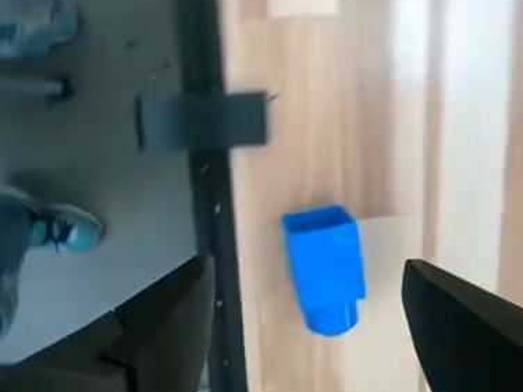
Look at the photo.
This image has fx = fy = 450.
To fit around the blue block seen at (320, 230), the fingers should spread 3.2 centimetres.
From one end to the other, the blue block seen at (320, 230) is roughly 6.1 centimetres.
